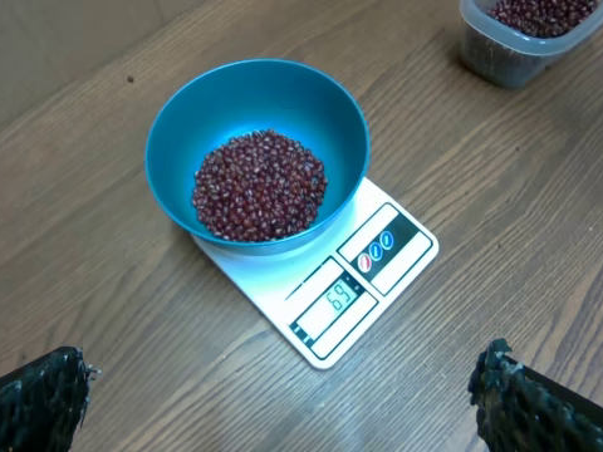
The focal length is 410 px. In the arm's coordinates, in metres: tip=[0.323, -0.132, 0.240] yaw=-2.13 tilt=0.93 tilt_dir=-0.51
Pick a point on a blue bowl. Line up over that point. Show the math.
Blue bowl: pixel (256, 94)
Spot straight below the gripper: (304, 414)
Gap right in the picture ≈ -0.037 m
Gap up in the picture ≈ 0.254 m
Picture right, in the arm's axes = (cos(yaw), sin(yaw)) = (cos(-2.13), sin(-2.13)) = (-0.531, -0.848)
Picture up, in the arm's axes = (-sin(yaw), cos(yaw)) = (0.848, -0.531)
Move = gap right × picture right + gap up × picture up = -0.037 × (-0.531, -0.848) + 0.254 × (0.848, -0.531) = (0.235, -0.103) m
Goal = tip + move = (0.323, -0.132) + (0.235, -0.103) = (0.558, -0.235) m
Distance to move = √(0.235² + (-0.103)²) = 0.257 m
Lined up to begin with (within 0.02 m)? 0.257 ≥ 0.02, so no
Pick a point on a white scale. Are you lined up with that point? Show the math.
White scale: pixel (322, 288)
Spot straight below the gripper: (304, 414)
Gap right in the picture ≈ 0.016 m
Gap up in the picture ≈ 0.095 m
Picture right, in the arm's axes = (cos(yaw), sin(yaw)) = (cos(-2.13), sin(-2.13)) = (-0.531, -0.848)
Picture up, in the arm's axes = (-sin(yaw), cos(yaw)) = (0.848, -0.531)
Move = gap right × picture right + gap up × picture up = 0.016 × (-0.531, -0.848) + 0.095 × (0.848, -0.531) = (0.072, -0.064) m
Goal = tip + move = (0.323, -0.132) + (0.072, -0.064) = (0.395, -0.196) m
Distance to move = √(0.072² + (-0.064)²) = 0.096 m
Lined up (within 0.02 m)? 0.096 ≥ 0.02, so no
